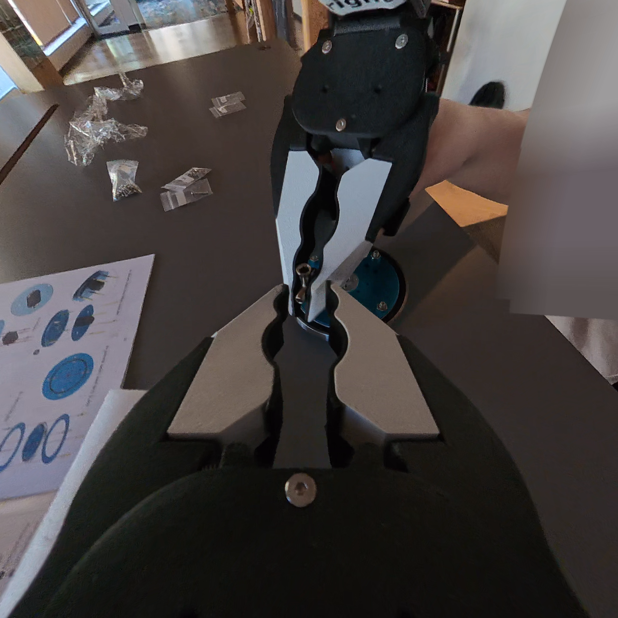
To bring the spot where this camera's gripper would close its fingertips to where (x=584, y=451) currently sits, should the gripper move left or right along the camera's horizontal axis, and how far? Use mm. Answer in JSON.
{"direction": "right", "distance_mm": 160}

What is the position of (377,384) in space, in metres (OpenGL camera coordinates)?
(0.020, -0.022, -0.076)

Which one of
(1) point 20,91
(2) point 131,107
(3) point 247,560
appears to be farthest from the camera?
(1) point 20,91

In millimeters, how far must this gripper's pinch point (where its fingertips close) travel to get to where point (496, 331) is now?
152

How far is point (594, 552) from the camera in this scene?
128mm

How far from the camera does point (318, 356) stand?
0.200 m

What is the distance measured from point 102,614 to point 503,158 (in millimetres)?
308

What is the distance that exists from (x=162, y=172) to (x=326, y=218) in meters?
0.331

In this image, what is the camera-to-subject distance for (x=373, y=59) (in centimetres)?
13.1

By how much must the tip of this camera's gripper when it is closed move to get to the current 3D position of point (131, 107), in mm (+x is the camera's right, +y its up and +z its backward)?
(-373, 409, -392)

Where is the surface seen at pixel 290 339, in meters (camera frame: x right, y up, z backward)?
(-0.015, -0.025, -0.211)

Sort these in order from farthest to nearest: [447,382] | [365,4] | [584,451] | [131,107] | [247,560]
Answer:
[131,107] → [584,451] → [365,4] → [447,382] → [247,560]

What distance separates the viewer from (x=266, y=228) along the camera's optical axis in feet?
0.950

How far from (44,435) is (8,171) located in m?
0.527

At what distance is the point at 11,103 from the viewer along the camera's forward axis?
652 mm

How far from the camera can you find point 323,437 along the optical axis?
169 millimetres

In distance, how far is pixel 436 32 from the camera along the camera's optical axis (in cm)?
268.8

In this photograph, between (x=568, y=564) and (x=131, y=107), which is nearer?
(x=568, y=564)

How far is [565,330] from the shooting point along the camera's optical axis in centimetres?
23.7

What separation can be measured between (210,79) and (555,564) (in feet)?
2.757

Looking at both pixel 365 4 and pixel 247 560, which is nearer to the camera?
pixel 247 560

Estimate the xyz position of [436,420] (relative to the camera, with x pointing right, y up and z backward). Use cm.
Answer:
(3.3, -2.9, -6.6)

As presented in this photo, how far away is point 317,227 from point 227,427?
0.151 metres

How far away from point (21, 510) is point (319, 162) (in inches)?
10.95

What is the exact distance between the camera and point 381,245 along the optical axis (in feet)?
0.846

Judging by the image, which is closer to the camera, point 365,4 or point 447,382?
point 447,382

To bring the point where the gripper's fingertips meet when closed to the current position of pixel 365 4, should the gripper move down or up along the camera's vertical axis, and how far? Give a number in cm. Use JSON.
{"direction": "up", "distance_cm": 12.6}
